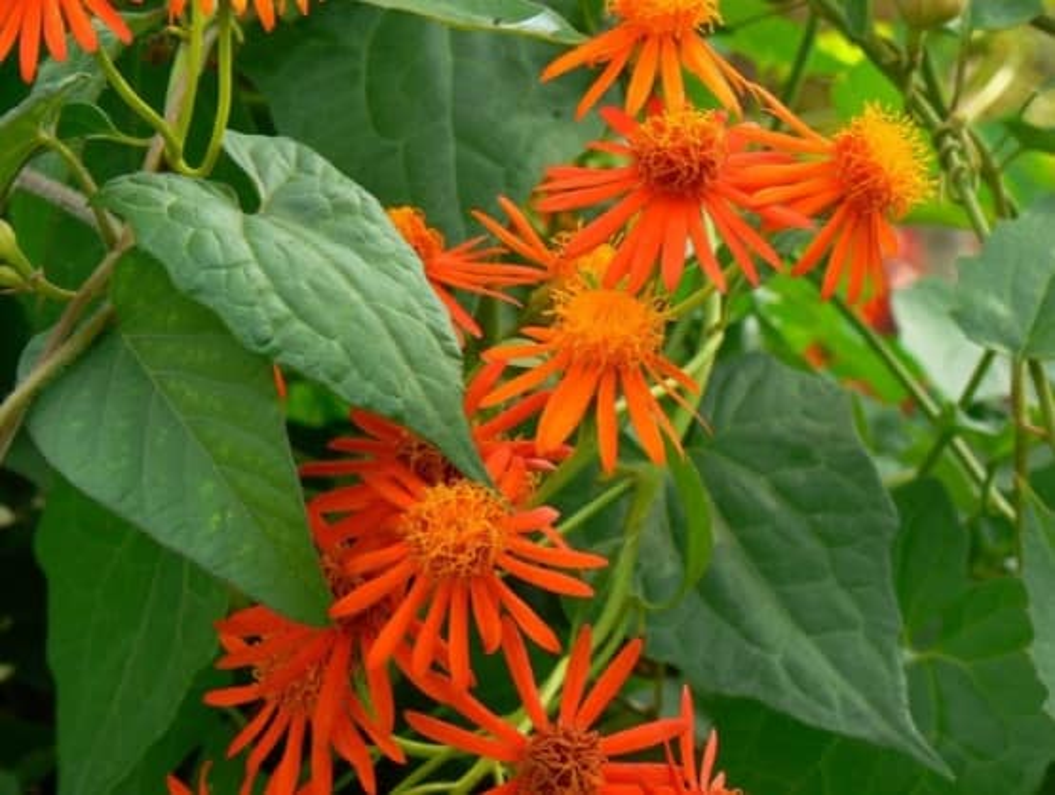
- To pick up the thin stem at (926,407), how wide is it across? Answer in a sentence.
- It measures about 0.3 centimetres.
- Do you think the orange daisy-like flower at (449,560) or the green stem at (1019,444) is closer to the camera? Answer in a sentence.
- That would be the orange daisy-like flower.
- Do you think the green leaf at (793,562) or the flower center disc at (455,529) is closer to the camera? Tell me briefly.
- The flower center disc.
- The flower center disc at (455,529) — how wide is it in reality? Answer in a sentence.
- It's about 1.6 centimetres across.
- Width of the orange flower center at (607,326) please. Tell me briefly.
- Somewhere near 1.8 centimetres.
